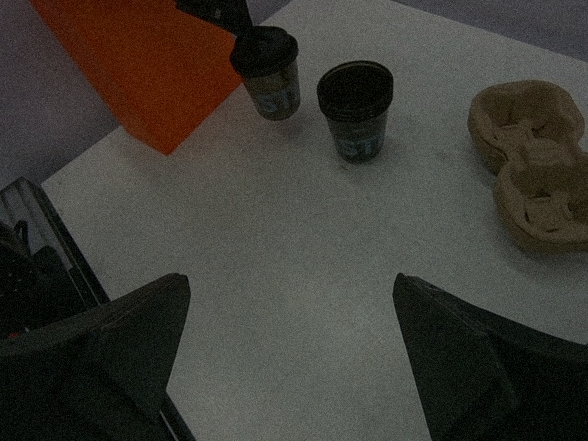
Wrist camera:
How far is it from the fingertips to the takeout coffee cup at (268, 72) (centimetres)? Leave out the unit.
35.8

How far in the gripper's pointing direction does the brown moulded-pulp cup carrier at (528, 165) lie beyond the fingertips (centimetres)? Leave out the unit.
20.2

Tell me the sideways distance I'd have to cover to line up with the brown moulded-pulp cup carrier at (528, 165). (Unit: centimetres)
right 25.0

